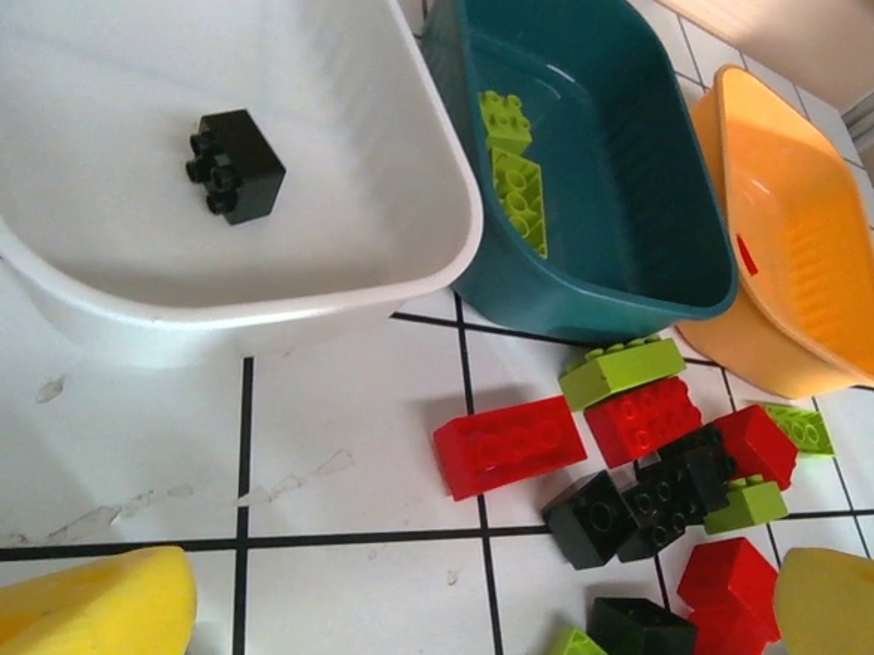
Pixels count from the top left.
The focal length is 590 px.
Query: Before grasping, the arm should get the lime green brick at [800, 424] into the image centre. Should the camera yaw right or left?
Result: right
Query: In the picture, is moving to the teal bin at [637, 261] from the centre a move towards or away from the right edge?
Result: towards
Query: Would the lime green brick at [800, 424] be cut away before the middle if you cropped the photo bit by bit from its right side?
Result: yes
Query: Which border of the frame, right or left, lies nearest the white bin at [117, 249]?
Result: left
